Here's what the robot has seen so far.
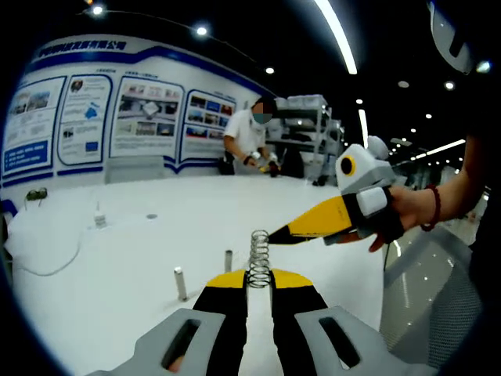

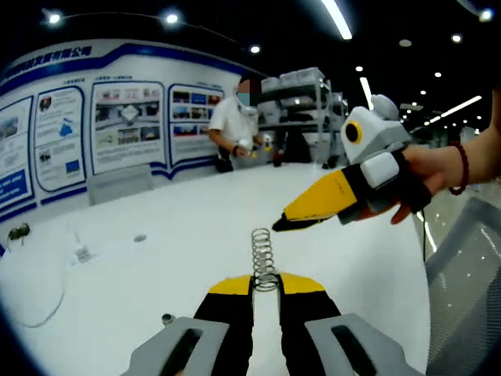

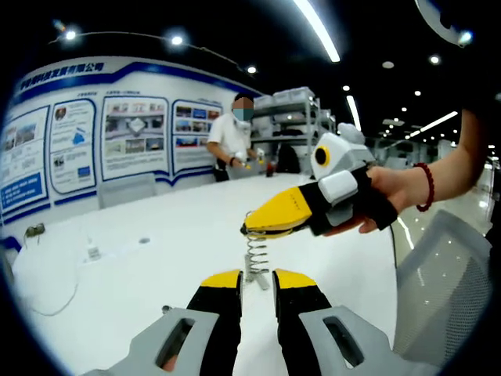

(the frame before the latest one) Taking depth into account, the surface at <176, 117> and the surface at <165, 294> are 92 in apart.
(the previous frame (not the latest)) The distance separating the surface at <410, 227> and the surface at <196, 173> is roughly 98 in.
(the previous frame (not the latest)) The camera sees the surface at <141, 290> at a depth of 9 in.
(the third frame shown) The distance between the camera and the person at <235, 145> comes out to 59 in.
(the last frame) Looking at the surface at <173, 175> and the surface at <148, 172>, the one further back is the surface at <173, 175>.
